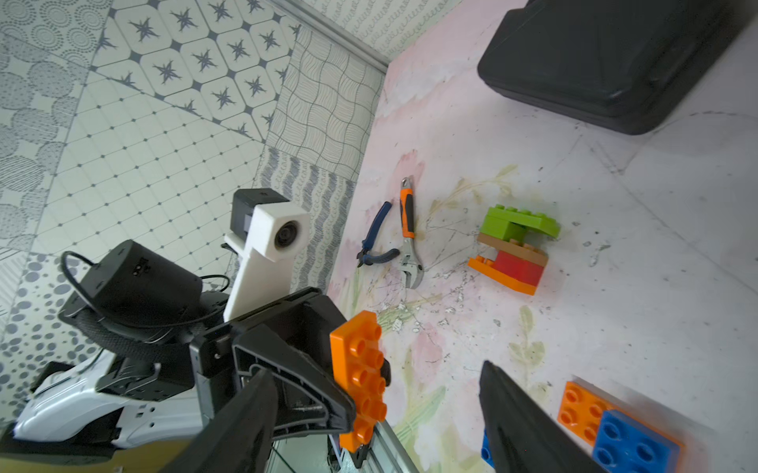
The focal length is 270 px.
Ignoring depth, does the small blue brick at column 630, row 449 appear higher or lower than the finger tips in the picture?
lower
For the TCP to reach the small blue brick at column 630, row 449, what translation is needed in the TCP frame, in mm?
right 157, down 98, forward 30
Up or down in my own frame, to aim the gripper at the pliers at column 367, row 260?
down
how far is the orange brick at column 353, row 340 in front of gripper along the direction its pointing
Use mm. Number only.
39
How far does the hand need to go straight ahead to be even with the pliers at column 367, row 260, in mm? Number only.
397
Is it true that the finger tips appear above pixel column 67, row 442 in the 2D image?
yes
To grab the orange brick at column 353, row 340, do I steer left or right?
left
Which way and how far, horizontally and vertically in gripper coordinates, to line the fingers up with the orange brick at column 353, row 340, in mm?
left 12, down 24
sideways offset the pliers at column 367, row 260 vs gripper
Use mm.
left 20
